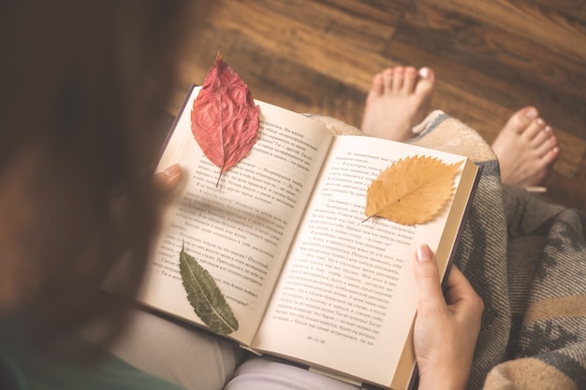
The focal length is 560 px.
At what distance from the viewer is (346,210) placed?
2.32 ft

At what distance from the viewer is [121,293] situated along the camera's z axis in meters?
0.49

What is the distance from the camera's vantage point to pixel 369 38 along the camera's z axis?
1205 mm

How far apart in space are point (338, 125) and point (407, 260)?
33cm

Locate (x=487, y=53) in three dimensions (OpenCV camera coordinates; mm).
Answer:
(413, -300, 1192)

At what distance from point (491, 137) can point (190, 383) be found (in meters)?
0.81

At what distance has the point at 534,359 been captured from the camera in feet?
2.29

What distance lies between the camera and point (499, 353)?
764 mm

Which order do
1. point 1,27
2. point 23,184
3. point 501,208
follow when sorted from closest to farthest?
point 1,27 < point 23,184 < point 501,208

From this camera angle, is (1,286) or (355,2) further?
(355,2)

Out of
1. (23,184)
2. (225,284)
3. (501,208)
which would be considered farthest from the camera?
(501,208)

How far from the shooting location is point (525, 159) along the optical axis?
112 centimetres

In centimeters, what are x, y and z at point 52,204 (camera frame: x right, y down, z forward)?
(-17, 1, 40)

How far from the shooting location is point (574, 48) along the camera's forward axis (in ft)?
3.90

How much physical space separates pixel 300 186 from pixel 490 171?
31cm

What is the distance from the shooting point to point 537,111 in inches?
45.9

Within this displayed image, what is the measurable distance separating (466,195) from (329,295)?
21 cm

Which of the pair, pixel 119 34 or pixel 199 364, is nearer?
pixel 119 34

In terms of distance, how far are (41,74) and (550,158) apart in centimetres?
103

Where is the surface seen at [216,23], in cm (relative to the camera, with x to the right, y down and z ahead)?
(-16, -37, 121)

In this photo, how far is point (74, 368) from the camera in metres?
0.53

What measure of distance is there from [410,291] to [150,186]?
1.18 ft

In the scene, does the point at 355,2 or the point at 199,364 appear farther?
the point at 355,2
